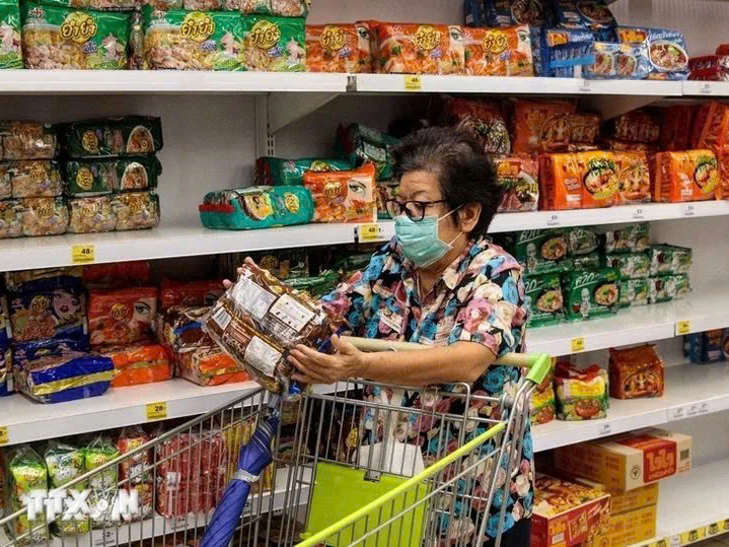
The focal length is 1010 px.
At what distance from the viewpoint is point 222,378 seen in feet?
8.87

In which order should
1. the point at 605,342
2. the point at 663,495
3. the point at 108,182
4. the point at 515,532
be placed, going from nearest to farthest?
the point at 515,532, the point at 108,182, the point at 605,342, the point at 663,495

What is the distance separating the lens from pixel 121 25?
2.54 m

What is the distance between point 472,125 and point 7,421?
5.74 feet

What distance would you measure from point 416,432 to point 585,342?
1345 mm

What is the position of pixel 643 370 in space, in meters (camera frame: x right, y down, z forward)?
(1.06, 0.37, 3.81)

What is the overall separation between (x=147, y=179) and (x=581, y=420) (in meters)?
1.68

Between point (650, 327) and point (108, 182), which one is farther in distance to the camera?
point (650, 327)

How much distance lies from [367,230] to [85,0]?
3.15ft

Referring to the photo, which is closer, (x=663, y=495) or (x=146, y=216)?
(x=146, y=216)

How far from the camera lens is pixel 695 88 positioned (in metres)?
3.58

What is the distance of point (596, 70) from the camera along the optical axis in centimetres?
335

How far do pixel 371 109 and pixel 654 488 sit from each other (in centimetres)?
168

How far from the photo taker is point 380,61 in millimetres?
3068

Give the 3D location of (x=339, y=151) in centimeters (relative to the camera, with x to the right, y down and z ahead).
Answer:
(-8, -39, 327)

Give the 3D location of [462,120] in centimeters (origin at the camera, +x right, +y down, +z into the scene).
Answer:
(32, -50, 333)

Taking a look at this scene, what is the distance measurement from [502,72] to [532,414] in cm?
114

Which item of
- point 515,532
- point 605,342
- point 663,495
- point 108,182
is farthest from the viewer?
point 663,495

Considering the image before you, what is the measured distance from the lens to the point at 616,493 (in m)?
3.50

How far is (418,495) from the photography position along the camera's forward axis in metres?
1.82

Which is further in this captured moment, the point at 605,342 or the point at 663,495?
the point at 663,495

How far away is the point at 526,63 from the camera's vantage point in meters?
3.29

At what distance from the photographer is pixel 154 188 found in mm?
2879
